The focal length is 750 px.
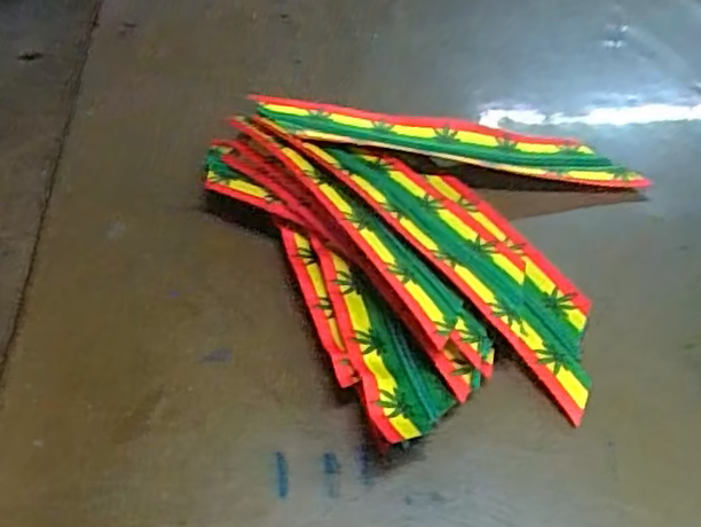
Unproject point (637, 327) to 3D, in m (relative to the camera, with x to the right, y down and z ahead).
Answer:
(0.118, 0.026, 0.309)

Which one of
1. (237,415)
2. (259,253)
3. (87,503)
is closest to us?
(87,503)

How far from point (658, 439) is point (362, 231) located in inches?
5.24

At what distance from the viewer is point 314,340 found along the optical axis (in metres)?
0.295

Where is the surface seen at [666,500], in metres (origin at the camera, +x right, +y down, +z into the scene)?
(0.105, 0.079, 0.251)

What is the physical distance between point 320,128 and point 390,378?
0.144 m

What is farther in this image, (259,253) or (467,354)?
(259,253)

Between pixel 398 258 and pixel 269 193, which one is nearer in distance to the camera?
pixel 398 258

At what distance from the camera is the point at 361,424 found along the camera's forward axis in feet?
0.893

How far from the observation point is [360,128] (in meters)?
0.365

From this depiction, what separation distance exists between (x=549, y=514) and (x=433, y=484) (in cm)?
3.9

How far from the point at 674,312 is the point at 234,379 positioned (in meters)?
0.183

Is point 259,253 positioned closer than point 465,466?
No

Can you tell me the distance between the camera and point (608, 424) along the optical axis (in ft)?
0.894

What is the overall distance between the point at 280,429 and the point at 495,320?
0.090m

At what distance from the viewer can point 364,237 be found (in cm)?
29.7

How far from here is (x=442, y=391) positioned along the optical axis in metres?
0.266

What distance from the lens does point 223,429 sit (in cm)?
27.5

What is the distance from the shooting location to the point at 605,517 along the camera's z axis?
0.247 m

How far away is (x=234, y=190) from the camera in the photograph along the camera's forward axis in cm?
34.7

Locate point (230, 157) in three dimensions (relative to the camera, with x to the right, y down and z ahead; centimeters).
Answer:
(-5.7, -5.1, 35.9)

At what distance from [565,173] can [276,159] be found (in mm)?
141

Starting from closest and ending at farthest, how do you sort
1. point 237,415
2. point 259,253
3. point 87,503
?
1. point 87,503
2. point 237,415
3. point 259,253
